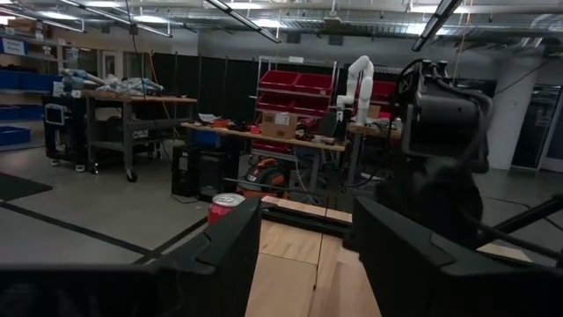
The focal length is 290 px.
Q: So is the red can at [227, 201] left of the fingers, or right of them?
(A) right (B) left
A: (B) left
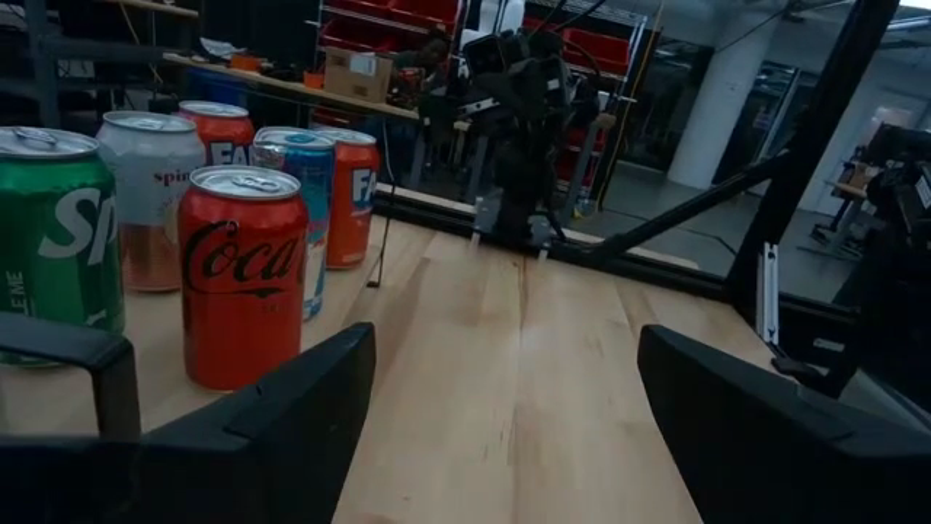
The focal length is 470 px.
Q: So is the silver-topped can at [293, 150] left of the fingers, or right of them?
(A) left (B) right
A: (A) left
